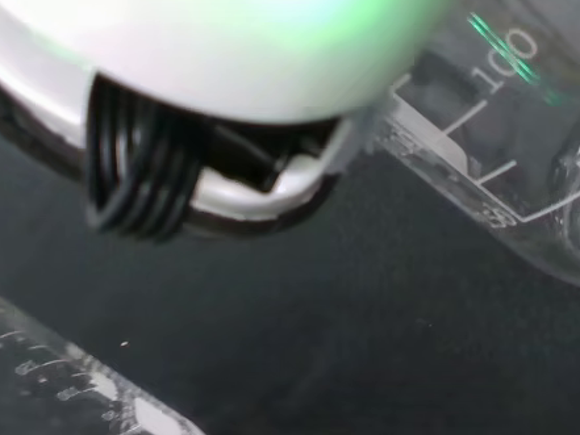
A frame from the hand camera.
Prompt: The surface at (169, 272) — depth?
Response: Somewhere near 34.6 cm.

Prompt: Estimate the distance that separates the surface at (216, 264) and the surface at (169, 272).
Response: My estimate is 2.7 cm.

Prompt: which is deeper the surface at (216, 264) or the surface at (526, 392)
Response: the surface at (216, 264)

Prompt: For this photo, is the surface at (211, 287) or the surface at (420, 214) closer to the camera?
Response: The surface at (420, 214) is the nearer one.

